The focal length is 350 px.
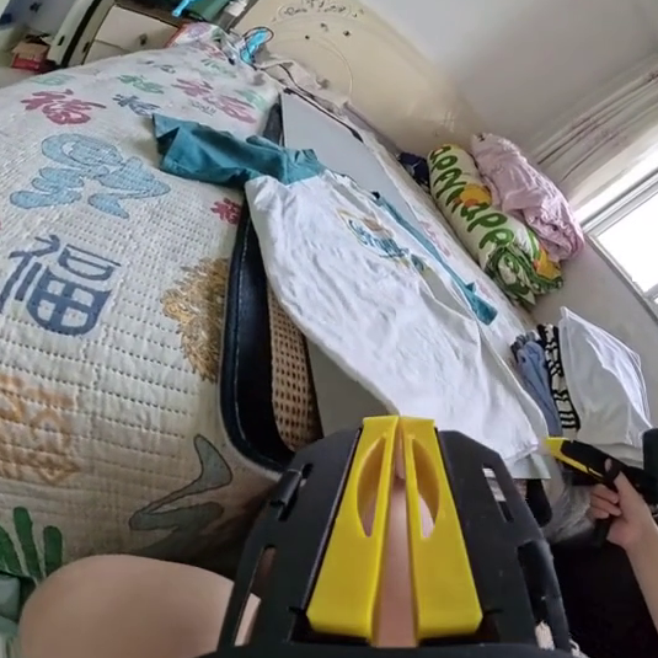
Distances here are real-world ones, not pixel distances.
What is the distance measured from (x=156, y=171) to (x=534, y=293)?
2507 millimetres

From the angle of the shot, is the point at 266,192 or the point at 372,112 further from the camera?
the point at 372,112

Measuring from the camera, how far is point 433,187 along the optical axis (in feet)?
8.67

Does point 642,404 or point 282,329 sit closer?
point 282,329

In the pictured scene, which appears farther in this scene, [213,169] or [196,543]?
[213,169]

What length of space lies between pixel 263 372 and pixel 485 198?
2345 millimetres

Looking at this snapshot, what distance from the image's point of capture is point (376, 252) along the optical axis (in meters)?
0.79

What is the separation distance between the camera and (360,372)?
0.44 meters

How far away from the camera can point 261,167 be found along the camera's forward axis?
2.294 feet

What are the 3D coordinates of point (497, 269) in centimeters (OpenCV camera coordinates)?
(109.0, -43.4, 213.2)

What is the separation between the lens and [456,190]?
2.39 m

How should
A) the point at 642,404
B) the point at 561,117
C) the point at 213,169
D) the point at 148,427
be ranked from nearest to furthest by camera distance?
the point at 148,427 < the point at 213,169 < the point at 642,404 < the point at 561,117

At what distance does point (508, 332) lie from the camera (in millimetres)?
1349

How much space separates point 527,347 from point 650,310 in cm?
148.8

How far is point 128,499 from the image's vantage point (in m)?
0.28

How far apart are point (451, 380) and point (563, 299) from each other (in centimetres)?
223.0

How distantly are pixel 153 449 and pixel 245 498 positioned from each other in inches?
4.19

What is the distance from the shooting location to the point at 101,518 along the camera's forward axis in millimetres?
271

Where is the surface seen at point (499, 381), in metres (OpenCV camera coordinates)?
(0.425, 0.120, 0.786)

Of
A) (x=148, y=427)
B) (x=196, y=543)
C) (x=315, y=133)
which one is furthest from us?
(x=315, y=133)

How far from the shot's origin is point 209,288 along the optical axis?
0.43 m

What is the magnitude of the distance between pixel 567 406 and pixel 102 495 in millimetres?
1105

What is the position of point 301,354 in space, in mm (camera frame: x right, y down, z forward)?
(-32, 29, 408)
